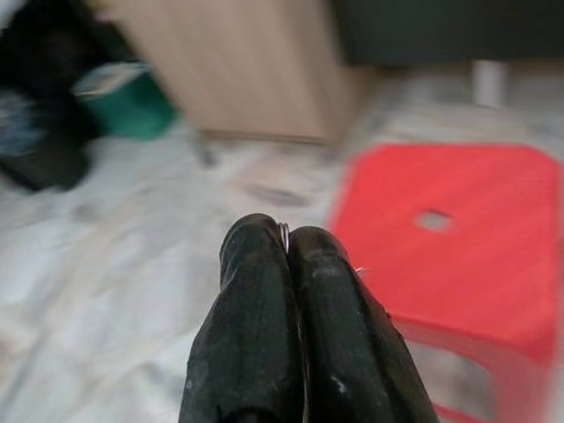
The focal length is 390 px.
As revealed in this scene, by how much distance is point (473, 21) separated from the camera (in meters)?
0.893

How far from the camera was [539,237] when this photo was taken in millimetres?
436

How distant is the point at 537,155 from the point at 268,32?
2.222 ft

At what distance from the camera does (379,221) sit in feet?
1.688

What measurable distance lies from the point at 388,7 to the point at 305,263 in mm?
1027

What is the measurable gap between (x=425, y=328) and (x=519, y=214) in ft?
0.575

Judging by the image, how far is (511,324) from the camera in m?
0.398

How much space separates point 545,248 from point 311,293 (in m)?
0.458

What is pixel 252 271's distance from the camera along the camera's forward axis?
0.068 m

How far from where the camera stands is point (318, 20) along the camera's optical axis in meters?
1.024

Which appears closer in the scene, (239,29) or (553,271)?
(553,271)

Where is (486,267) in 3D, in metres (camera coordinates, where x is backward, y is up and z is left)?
(-0.436, -0.062, -0.225)

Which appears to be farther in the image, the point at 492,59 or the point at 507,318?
the point at 492,59

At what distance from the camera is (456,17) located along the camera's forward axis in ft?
2.954

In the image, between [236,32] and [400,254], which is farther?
[236,32]

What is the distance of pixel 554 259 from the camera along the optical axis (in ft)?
1.393

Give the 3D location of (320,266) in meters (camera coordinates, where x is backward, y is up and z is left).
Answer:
(-0.071, -0.010, -0.007)
